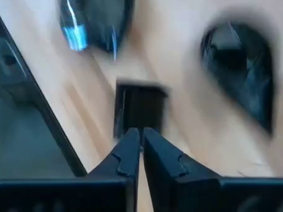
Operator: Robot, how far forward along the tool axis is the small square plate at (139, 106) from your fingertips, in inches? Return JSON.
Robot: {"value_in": 3.4}
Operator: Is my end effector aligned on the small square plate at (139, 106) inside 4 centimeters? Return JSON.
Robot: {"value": true}
